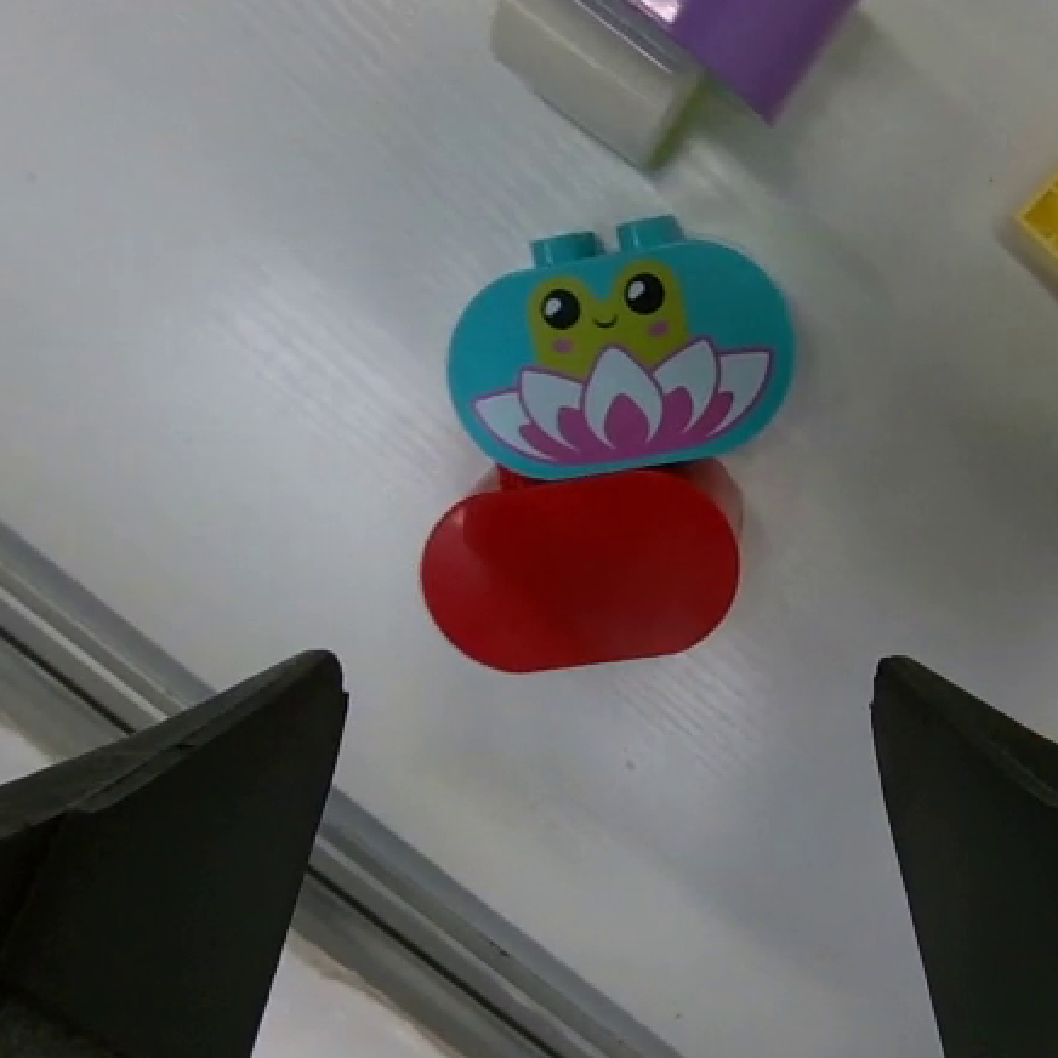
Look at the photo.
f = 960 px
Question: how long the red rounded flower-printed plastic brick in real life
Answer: 6.2 cm

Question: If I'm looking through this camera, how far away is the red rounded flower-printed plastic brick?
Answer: 18.4 cm

